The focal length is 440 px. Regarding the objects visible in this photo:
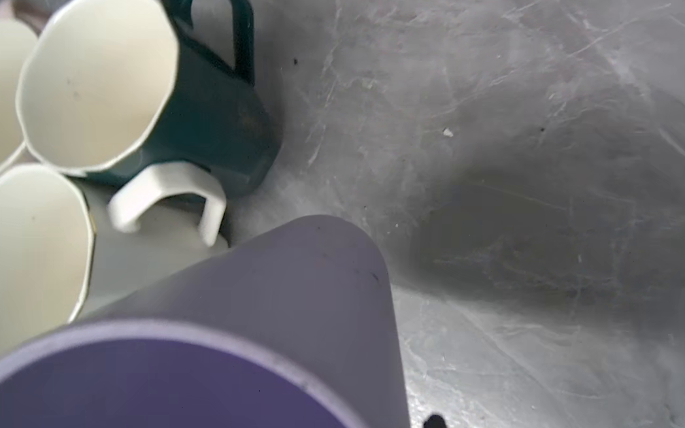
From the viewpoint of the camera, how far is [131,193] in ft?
0.680

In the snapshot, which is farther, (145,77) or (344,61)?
(344,61)

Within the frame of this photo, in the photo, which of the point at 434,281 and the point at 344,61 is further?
the point at 344,61

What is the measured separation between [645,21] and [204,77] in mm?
237

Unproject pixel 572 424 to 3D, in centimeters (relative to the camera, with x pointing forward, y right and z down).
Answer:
(21.7, 11.9, 10.1)

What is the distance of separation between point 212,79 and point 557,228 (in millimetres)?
193

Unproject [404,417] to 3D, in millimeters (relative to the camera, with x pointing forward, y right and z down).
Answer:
(85, 12, 36)

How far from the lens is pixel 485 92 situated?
0.824 ft

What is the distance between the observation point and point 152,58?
24.9 cm

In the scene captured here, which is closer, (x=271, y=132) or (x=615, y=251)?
(x=615, y=251)

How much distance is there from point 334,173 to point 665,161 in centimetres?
19.0

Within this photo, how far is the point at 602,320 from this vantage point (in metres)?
0.216

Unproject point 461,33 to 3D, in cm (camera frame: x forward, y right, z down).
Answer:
(26.1, 7.5, -10.6)

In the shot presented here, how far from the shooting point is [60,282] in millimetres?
252

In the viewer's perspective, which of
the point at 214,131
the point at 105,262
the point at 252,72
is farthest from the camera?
the point at 252,72

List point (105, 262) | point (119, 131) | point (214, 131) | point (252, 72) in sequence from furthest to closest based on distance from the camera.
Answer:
point (252, 72)
point (119, 131)
point (214, 131)
point (105, 262)

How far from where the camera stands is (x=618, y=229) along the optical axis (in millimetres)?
217

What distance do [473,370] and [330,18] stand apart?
9.03 inches

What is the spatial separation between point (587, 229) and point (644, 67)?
0.090 meters

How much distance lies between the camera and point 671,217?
20.7 centimetres

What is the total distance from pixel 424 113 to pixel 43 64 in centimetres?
19.5

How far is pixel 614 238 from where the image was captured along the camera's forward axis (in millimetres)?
217

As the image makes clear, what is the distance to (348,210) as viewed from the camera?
0.910 feet
